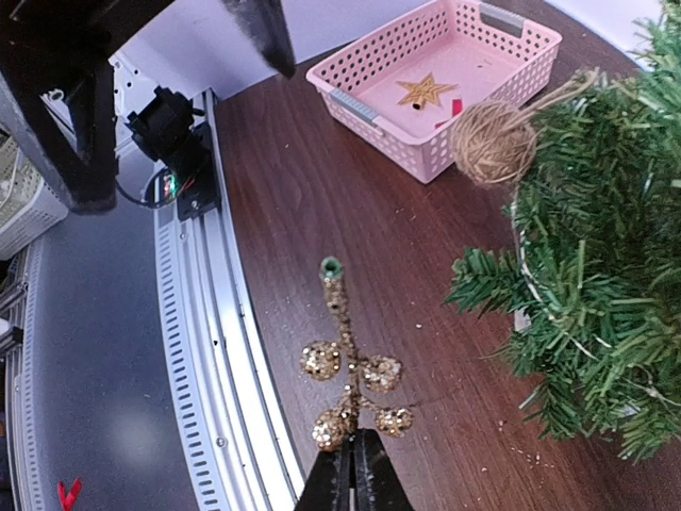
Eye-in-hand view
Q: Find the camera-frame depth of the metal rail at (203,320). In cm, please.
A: 39.6 centimetres
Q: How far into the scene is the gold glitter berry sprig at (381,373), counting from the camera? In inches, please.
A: 3.1 inches
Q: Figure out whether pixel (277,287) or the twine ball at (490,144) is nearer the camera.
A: The twine ball at (490,144)
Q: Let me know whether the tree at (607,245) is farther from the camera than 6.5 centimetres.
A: Yes
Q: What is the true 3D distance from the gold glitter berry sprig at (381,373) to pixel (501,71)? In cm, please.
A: 53.0 centimetres
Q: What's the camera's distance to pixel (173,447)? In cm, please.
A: 33.2 centimetres
